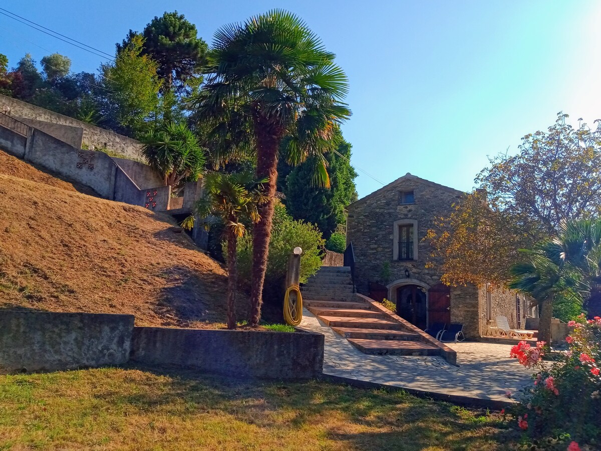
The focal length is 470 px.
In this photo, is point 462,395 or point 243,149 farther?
point 243,149

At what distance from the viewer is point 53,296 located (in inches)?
328

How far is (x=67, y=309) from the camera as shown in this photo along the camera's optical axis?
810 cm

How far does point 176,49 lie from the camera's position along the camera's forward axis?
31219 millimetres

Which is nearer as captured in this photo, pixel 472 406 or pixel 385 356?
pixel 472 406

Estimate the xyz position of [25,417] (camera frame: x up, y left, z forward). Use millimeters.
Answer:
(-1951, 2791, 4789)

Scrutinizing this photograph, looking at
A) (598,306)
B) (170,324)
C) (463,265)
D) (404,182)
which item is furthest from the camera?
(404,182)

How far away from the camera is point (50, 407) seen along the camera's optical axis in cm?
511

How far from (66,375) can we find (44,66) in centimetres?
3270

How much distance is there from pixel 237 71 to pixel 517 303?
63.2 ft

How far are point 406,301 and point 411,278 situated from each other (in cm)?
120

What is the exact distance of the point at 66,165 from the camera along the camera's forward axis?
16.9 metres

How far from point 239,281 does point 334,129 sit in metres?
4.73

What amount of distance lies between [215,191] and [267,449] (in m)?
4.83

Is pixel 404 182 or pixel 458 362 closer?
pixel 458 362

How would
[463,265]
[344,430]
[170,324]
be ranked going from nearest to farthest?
[344,430] < [170,324] < [463,265]

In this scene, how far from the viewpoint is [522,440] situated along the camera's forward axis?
14.5ft

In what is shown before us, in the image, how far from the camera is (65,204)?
40.4 feet

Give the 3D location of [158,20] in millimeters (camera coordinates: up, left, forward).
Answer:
(13663, 9459, 31406)

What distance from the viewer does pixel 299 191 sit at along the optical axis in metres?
24.4

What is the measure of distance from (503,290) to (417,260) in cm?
441

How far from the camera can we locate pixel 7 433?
441cm

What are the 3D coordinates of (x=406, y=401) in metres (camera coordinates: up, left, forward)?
(-2.40, -1.45, 6.43)
